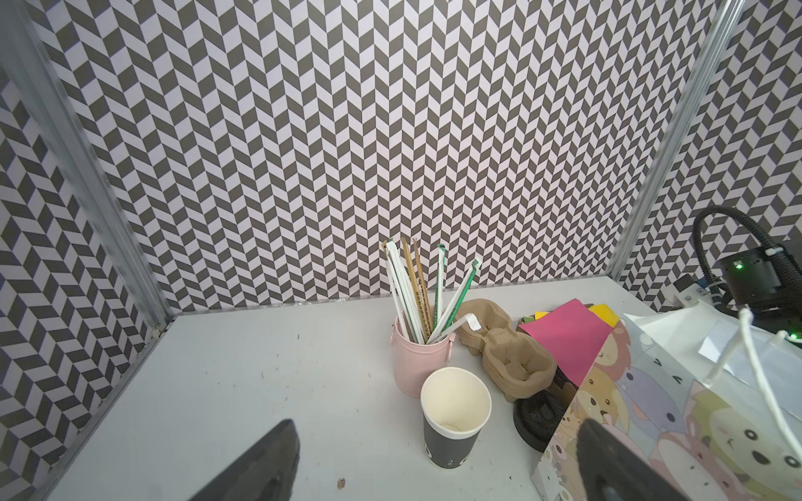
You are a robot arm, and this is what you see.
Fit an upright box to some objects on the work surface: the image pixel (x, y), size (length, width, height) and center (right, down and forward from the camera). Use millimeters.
- paper cup: [456, 404]; [85, 84, 108]; [63, 222, 359] mm

